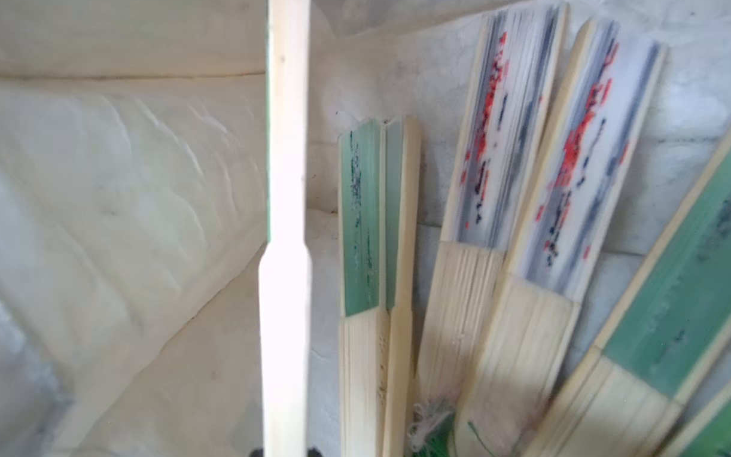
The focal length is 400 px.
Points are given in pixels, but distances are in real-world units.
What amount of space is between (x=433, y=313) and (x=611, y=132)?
0.097m

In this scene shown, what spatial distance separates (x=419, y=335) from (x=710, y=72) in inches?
5.43

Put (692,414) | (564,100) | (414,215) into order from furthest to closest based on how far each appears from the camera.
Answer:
(414,215) > (564,100) > (692,414)

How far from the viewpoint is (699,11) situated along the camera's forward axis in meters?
0.156

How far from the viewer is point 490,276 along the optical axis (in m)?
0.190

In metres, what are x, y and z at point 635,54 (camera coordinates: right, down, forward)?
(0.094, -0.058, 0.164)

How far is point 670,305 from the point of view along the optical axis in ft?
0.494

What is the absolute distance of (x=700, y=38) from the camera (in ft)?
0.513

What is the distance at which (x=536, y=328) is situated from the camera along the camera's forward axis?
17.3 centimetres

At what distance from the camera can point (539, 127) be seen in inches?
7.25

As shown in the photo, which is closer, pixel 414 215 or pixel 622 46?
pixel 622 46

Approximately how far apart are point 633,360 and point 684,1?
0.376 feet

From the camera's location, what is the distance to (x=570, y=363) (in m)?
0.170

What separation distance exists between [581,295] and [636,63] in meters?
0.080

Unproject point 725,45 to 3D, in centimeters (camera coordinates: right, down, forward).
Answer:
(11.4, -5.5, 15.3)

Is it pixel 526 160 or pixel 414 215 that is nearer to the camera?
pixel 526 160

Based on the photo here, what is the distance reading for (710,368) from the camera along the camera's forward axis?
0.148m
